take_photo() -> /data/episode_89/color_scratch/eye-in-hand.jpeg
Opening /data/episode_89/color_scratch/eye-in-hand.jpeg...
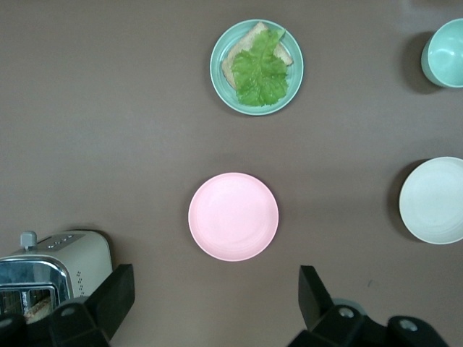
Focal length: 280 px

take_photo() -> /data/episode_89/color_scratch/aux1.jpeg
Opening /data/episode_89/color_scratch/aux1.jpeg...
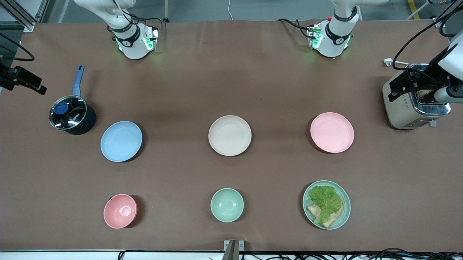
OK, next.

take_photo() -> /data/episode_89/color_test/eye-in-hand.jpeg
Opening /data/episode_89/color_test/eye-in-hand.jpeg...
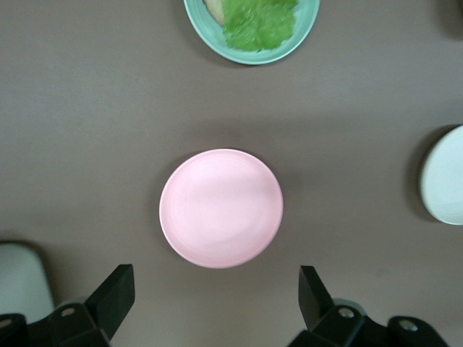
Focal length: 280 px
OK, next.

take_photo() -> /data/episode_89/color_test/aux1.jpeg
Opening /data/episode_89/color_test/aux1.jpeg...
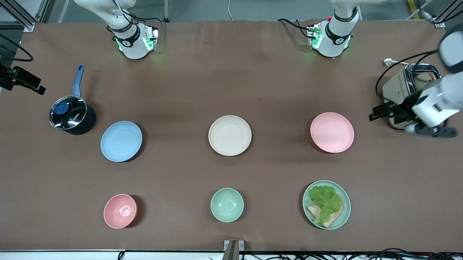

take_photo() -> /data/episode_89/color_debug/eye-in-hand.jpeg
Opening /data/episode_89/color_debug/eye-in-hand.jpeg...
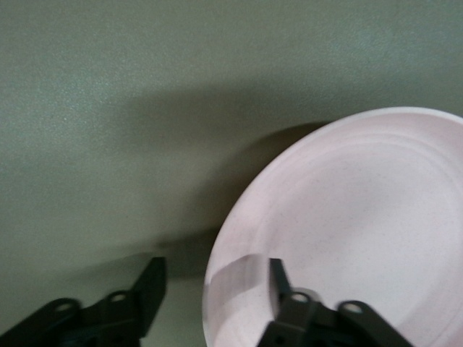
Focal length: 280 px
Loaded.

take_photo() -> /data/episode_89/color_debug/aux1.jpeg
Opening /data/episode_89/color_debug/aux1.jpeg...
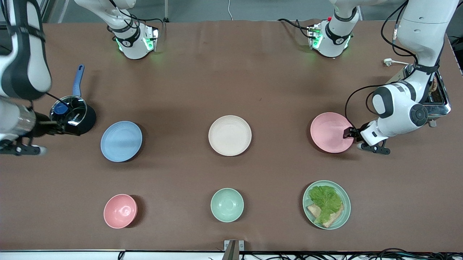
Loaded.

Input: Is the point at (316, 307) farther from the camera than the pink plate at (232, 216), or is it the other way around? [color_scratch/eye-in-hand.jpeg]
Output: pink plate at (232, 216)
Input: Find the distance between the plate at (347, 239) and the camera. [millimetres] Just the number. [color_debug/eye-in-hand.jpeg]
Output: 173
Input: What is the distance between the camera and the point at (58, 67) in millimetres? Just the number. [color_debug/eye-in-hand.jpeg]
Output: 136
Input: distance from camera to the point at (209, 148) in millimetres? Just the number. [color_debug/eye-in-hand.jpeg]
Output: 156
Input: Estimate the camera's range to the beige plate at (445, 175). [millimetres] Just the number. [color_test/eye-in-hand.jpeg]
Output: 534
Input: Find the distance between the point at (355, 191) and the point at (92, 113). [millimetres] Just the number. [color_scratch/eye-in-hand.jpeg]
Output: 625
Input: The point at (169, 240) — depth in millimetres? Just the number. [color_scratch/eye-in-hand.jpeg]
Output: 651
